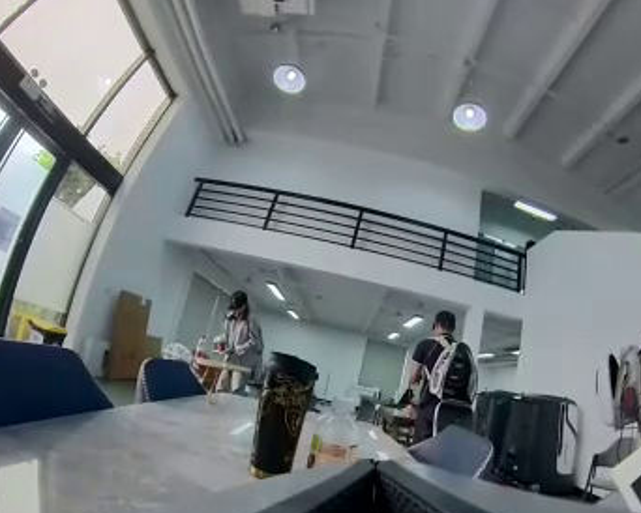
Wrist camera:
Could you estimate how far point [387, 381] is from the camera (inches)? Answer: 300.5 inches
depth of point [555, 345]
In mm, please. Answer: 2823 millimetres
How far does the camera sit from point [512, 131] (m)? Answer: 4.864 metres
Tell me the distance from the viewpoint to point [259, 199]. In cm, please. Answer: 518.1 centimetres
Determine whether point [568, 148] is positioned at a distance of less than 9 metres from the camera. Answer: yes
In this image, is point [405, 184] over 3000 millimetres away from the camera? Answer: yes
